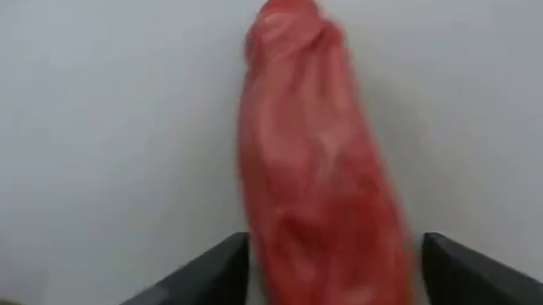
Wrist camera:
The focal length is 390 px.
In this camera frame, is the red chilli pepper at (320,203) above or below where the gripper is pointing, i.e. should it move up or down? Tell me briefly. Up, in the camera frame.
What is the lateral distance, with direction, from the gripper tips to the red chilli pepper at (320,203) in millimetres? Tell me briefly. For the red chilli pepper at (320,203): 6 mm to the left.
